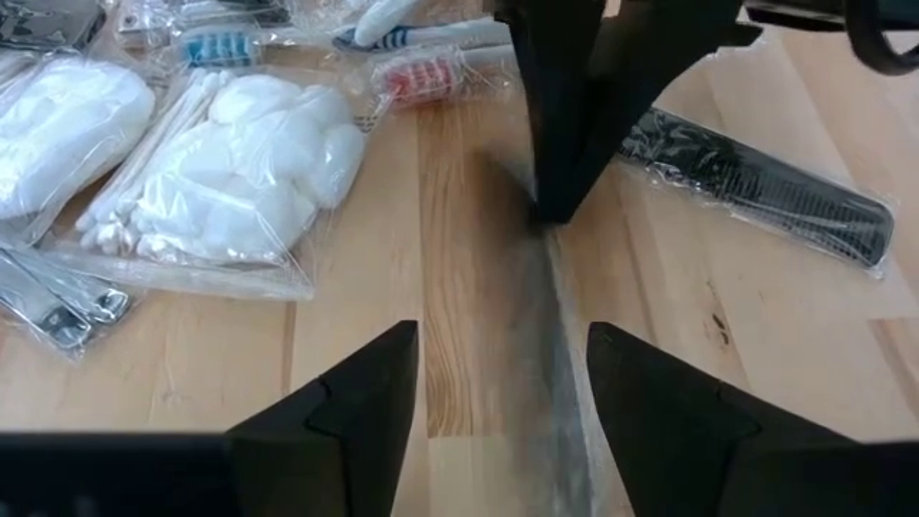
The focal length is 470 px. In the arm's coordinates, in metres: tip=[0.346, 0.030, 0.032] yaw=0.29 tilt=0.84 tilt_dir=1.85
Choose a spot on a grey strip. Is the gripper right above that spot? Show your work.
Grey strip: at (563, 358)
Going straight down, the gripper lands at: (490, 385)
Offset right in the image ≈ 0.024 m
Offset up in the image ≈ 0.008 m
Image right, in the arm's axes = (cos(yaw), sin(yaw)) = (cos(0.29), sin(0.29)) = (0.958, 0.286)
Image up, in the arm's axes = (-sin(yaw), cos(yaw)) = (-0.286, 0.958)
Move = offset right × image right + offset up × image up = 0.024 × (0.958, 0.286) + 0.008 × (-0.286, 0.958) = (0.021, 0.015) m
New position = tip + move = (0.346, 0.030) + (0.021, 0.015) = (0.367, 0.045) m
Length of the move = √(0.021² + 0.015²) = 0.026 m
Lined up (within 0.02 m)? 0.026 ≥ 0.02, so no
